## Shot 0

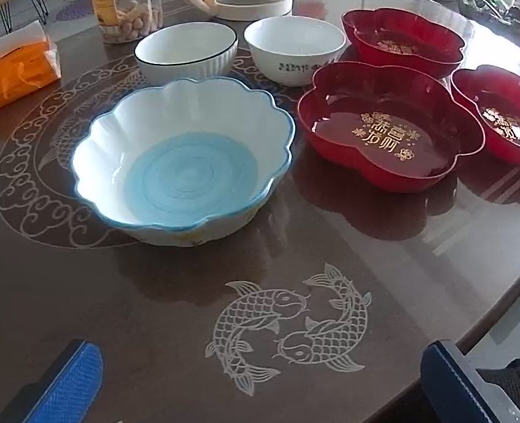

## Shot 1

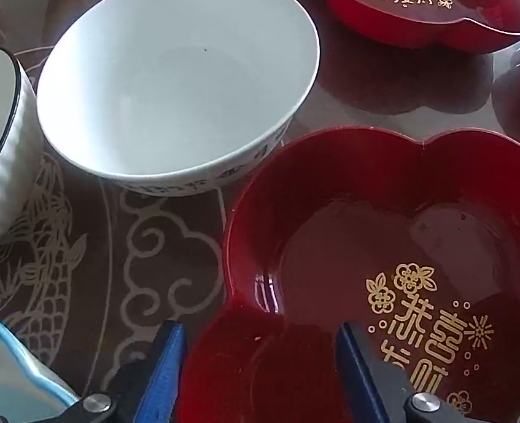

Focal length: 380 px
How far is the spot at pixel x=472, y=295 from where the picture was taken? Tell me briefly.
Approximately 14.1 centimetres.
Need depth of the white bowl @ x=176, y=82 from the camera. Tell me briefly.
17.0 centimetres.
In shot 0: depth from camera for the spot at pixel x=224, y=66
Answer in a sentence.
Its depth is about 37.1 centimetres.
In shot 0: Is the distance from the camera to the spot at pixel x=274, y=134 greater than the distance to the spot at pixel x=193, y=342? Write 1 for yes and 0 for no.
1
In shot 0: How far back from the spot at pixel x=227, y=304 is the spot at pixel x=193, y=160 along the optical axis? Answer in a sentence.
My estimate is 7.4 centimetres.
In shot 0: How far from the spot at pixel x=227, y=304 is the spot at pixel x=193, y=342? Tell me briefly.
About 3.4 centimetres apart.
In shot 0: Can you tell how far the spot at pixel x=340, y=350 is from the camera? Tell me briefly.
About 22.8 centimetres.
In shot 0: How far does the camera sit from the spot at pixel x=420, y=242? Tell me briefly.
Around 27.9 centimetres.
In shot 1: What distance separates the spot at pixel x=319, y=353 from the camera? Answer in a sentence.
The depth is 13.6 centimetres.
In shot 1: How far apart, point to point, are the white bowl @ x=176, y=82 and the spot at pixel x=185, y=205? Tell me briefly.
6.0 centimetres
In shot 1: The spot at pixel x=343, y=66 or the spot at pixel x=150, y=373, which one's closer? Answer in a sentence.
It looks like the spot at pixel x=150, y=373 is nearer.
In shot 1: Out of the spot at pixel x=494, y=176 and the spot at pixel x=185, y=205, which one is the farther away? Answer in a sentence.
That would be the spot at pixel x=185, y=205.
